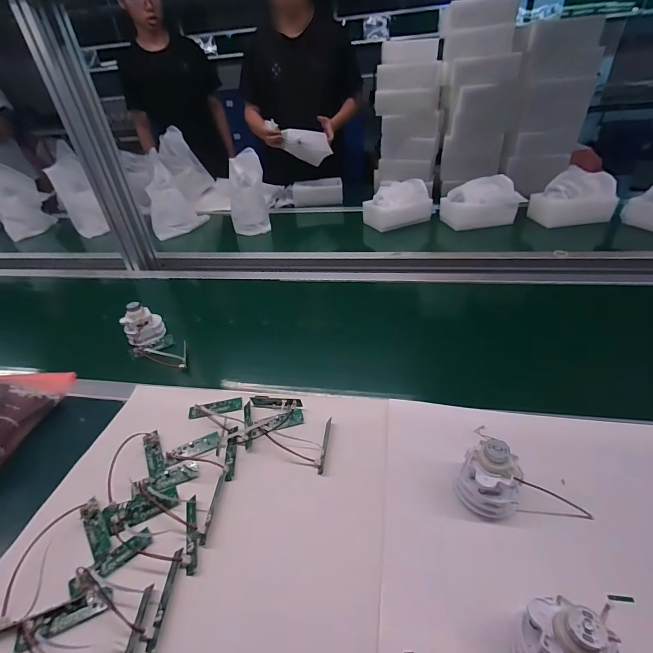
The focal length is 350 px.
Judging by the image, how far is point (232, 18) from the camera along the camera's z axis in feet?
5.181

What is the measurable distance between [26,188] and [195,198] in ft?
2.157

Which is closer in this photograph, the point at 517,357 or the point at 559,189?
the point at 559,189

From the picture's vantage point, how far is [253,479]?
45.3 centimetres

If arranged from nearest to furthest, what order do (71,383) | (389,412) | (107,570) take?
(107,570) → (389,412) → (71,383)

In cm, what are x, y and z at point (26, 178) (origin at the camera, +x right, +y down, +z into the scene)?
(-124.7, -61.4, 145.4)

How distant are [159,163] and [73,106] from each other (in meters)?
0.414

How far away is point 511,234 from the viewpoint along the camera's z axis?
113.8cm

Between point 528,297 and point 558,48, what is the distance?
33.12 inches

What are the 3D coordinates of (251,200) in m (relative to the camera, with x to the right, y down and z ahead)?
(-0.255, -0.429, 1.187)

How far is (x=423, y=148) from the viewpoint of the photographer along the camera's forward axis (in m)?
1.320

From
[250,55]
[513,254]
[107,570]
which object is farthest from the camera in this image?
[250,55]

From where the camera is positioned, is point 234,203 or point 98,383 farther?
point 234,203

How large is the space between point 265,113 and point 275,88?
0.128m

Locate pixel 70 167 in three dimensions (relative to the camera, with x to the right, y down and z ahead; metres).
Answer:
(-0.960, -0.595, 1.313)

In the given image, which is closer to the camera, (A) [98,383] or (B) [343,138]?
(A) [98,383]

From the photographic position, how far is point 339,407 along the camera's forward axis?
0.537 meters

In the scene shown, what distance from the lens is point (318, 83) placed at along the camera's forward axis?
162.9cm

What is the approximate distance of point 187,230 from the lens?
1.291 m

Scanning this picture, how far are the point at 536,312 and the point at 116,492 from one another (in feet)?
5.054

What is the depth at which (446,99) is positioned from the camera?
1.327m

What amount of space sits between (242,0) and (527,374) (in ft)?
6.619

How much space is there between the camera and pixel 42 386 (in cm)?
59.5
